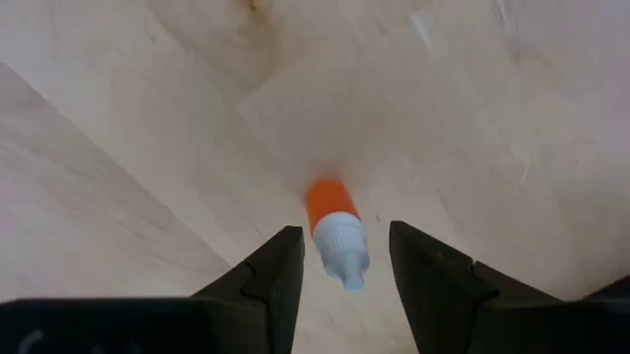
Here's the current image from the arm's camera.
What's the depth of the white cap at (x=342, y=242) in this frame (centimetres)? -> In camera coordinates, the white cap at (x=342, y=242) has a depth of 10.0cm.
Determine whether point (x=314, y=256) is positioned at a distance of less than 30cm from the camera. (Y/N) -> Y
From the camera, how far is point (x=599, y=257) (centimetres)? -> Point (x=599, y=257) appears at a camera distance of 16.4cm.
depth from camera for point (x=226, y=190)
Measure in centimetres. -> Relative to the camera, point (x=226, y=190) sits at a depth of 12.1cm.
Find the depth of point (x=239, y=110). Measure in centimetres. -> Along the camera's viewing axis, point (x=239, y=110) is 10.9cm out.
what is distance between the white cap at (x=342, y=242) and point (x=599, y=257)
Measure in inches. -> A straight line from the white cap at (x=342, y=242) to point (x=599, y=257) would be 6.1in long.
